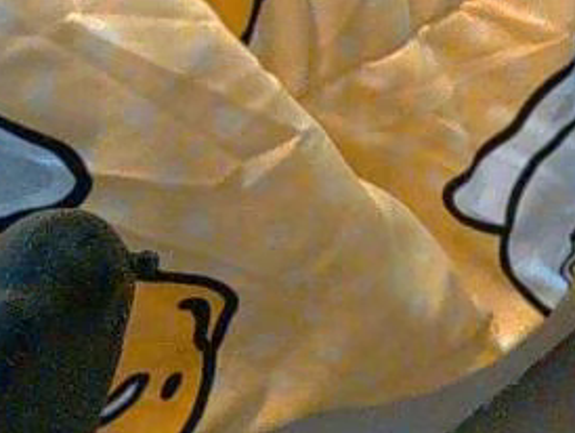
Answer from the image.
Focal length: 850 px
From where the picture was taken, the spot at (133, 143) is about 285 mm away.
From where the picture was taken, the spot at (105, 289) is about 97 mm away.
From where the picture was taken, the spot at (17, 358) is about 72 mm away.
From where the picture was taken, the spot at (351, 194) is about 333 mm away.
From where the picture was taken, the spot at (380, 43) is about 360 mm away.
From where the picture was taken, the spot at (479, 215) is about 419 mm away.
